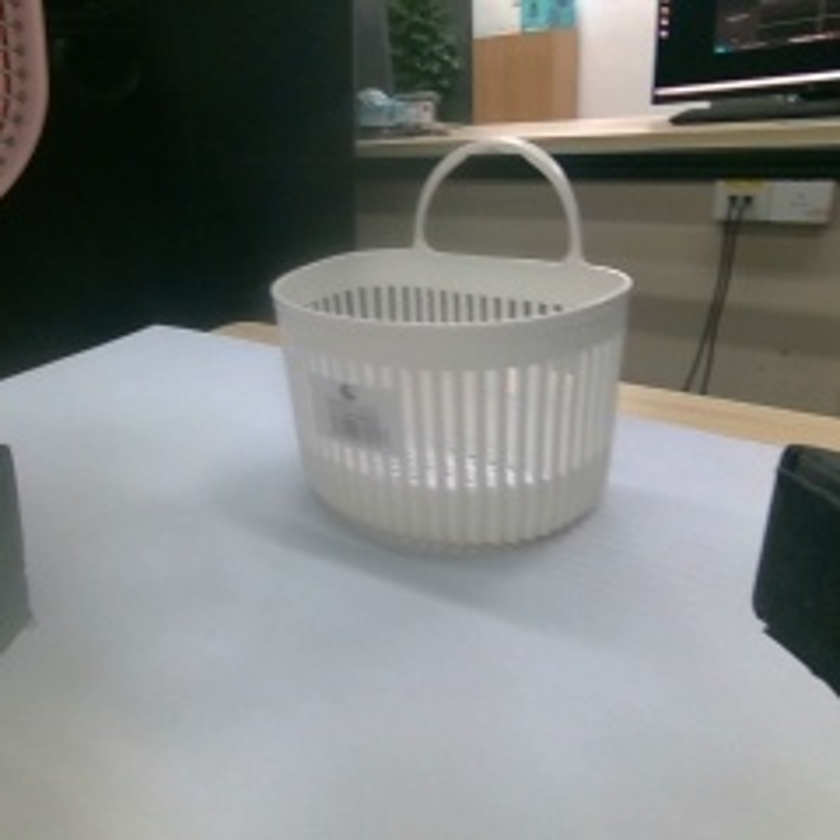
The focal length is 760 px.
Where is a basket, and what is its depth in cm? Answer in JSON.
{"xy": [449, 348], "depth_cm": 27.8}
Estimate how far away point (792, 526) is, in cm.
8.4
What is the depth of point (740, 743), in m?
0.22
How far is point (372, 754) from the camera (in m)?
0.23
